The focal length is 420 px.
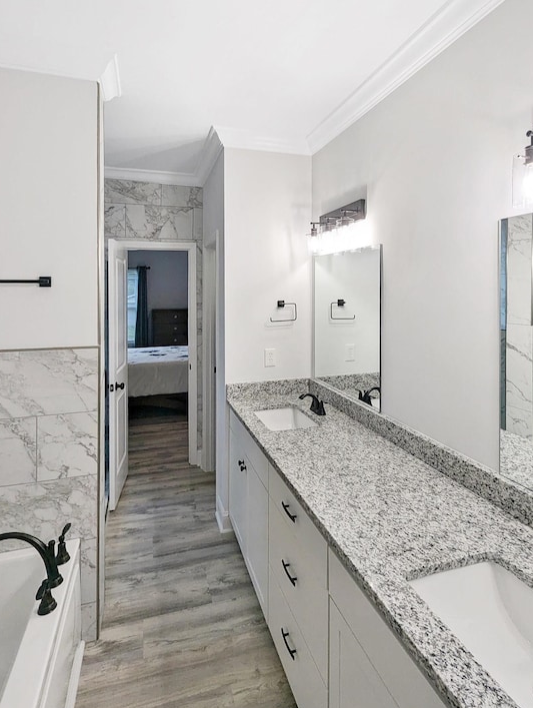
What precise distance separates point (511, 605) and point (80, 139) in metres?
2.31

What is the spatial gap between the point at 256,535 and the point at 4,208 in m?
1.91

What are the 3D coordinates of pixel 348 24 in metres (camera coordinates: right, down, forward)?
(0.32, -1.27, 1.65)

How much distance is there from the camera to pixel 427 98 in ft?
5.79

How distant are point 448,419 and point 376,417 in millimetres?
482

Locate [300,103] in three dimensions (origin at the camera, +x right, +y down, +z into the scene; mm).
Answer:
(183, -1356, 2305)

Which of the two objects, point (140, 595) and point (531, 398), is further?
point (140, 595)

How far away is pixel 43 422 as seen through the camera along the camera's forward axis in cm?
190

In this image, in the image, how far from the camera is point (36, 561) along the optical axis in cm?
175

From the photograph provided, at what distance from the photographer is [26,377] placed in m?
1.86

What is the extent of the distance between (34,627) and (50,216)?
1606mm

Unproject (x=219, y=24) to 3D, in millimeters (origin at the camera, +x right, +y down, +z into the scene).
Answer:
(-182, -1277, 1655)

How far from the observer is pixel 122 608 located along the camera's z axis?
7.16 ft

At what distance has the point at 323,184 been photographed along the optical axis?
2.72 metres

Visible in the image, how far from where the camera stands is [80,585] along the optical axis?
1946 millimetres

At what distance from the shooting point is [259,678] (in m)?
1.77

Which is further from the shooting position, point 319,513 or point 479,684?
point 319,513

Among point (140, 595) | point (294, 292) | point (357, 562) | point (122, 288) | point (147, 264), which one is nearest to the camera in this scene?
point (357, 562)

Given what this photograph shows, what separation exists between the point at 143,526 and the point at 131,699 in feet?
4.35

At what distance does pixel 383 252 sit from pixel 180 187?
7.36 feet

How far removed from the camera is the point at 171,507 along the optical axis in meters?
3.23

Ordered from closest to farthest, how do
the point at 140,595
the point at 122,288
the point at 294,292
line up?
the point at 140,595
the point at 294,292
the point at 122,288
